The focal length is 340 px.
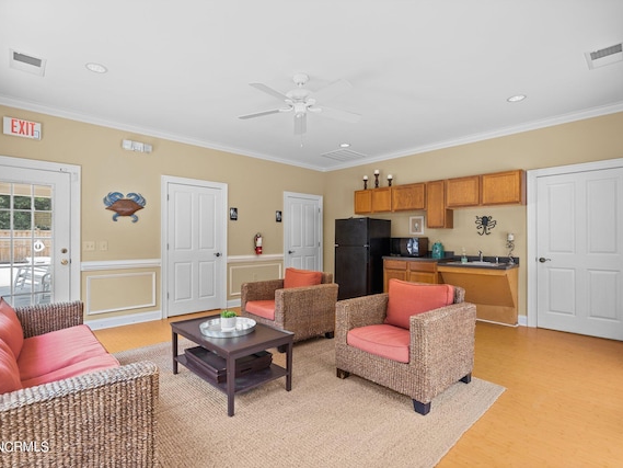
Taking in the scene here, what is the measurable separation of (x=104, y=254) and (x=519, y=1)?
500cm

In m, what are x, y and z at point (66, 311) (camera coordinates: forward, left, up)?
(2.77, 2.05, -0.65)

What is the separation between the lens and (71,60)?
115 inches

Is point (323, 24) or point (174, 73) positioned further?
point (174, 73)

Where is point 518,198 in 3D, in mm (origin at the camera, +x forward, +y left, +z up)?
(4552, -2720, 461)

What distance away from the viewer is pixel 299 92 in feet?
10.6

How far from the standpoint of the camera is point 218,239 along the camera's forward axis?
560 centimetres

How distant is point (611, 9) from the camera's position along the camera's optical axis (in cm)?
233

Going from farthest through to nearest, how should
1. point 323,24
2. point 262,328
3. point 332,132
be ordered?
point 332,132
point 262,328
point 323,24

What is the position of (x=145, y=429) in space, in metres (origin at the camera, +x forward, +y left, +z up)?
(1.40, 0.70, -0.82)

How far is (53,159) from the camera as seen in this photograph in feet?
13.3

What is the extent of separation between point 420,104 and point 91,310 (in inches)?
191

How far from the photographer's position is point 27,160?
152 inches

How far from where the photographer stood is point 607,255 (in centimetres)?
415

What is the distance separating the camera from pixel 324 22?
7.95 feet

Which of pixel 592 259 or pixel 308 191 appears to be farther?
pixel 308 191

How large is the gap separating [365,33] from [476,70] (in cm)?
127

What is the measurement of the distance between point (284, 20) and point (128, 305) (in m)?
4.11

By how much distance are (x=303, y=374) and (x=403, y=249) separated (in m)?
3.55

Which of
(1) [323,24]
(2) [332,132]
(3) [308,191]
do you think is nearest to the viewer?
(1) [323,24]

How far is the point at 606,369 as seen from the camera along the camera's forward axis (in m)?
3.25

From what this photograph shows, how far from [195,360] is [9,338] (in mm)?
1228

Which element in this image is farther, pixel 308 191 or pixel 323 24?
pixel 308 191
